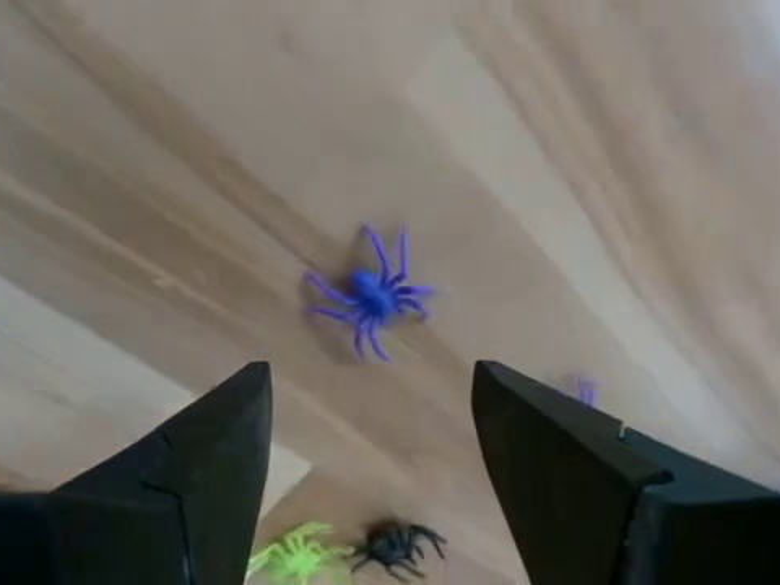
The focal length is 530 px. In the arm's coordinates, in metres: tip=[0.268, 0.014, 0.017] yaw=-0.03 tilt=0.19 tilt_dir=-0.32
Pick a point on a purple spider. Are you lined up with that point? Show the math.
Purple spider: at (369, 296)
Going straight down, the gripper lands at: (348, 316)
Error right in the image ≈ 0.005 m
Error up in the image ≈ 0.006 m
Image right, in the arm's axes = (cos(yaw), sin(yaw)) = (cos(-0.03), sin(-0.03)) = (1.000, -0.030)
Image up, in the arm's axes = (-sin(yaw), cos(yaw)) = (0.030, 1.000)
Move = error right × image right + error up × image up = 0.005 × (1.000, -0.030) + 0.006 × (0.030, 1.000) = (0.005, 0.006) m
New position = tip + move = (0.268, 0.014) + (0.005, 0.006) = (0.273, 0.020) m
Distance to move = √(0.005² + 0.006²) = 0.008 m
Lined up (within 0.02 m)? 0.008 < 0.02, so yes
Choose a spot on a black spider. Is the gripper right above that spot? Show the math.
Black spider: at (397, 545)
Going straight down, the gripper lands at: (348, 316)
Error right in the image ≈ 0.019 m
Error up in the image ≈ -0.086 m
Image right, in the arm's axes = (cos(yaw), sin(yaw)) = (cos(-0.03), sin(-0.03)) = (1.000, -0.030)
Image up, in the arm's axes = (-sin(yaw), cos(yaw)) = (0.030, 1.000)
Move = error right × image right + error up × image up = 0.019 × (1.000, -0.030) + (-0.086) × (0.030, 1.000) = (0.016, -0.087) m
New position = tip + move = (0.268, 0.014) + (0.016, -0.087) = (0.284, -0.073) m
Distance to move = √(0.016² + (-0.087)²) = 0.088 m
Lined up (within 0.02 m)? 0.088 ≥ 0.02, so no
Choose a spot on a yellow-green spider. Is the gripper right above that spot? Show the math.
Yellow-green spider: at (296, 558)
Going straight down, the gripper lands at: (348, 316)
Error right in the image ≈ -0.015 m
Error up in the image ≈ -0.085 m
Image right, in the arm's axes = (cos(yaw), sin(yaw)) = (cos(-0.03), sin(-0.03)) = (1.000, -0.030)
Image up, in the arm's axes = (-sin(yaw), cos(yaw)) = (0.030, 1.000)
Move = error right × image right + error up × image up = -0.015 × (1.000, -0.030) + (-0.085) × (0.030, 1.000) = (-0.018, -0.085) m
New position = tip + move = (0.268, 0.014) + (-0.018, -0.085) = (0.250, -0.071) m
Distance to move = √((-0.018)² + (-0.085)²) = 0.087 m
Lined up (within 0.02 m)? 0.087 ≥ 0.02, so no
